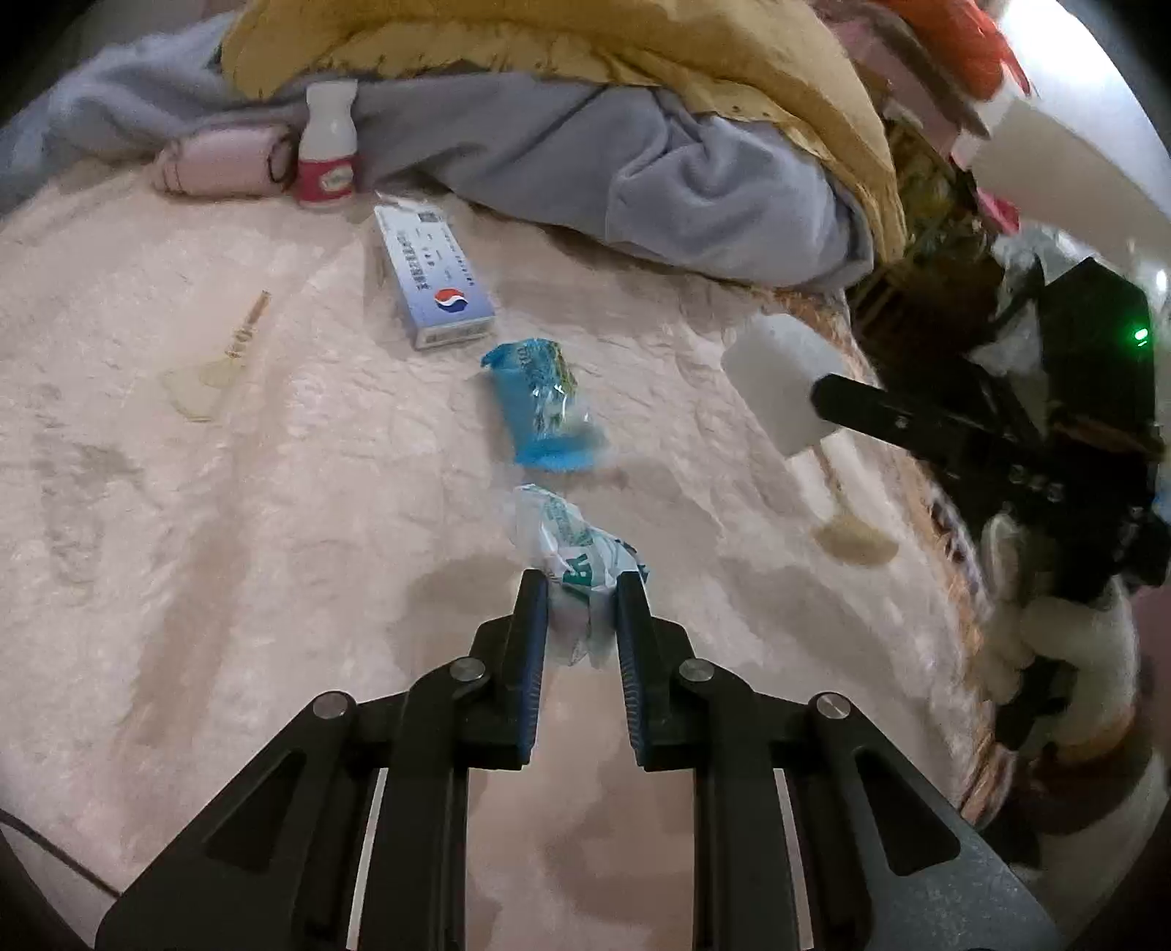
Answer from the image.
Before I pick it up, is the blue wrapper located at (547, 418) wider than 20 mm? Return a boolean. true
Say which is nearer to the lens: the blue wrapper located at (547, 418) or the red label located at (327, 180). blue wrapper
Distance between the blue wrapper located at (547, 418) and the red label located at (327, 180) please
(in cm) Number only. 27.5
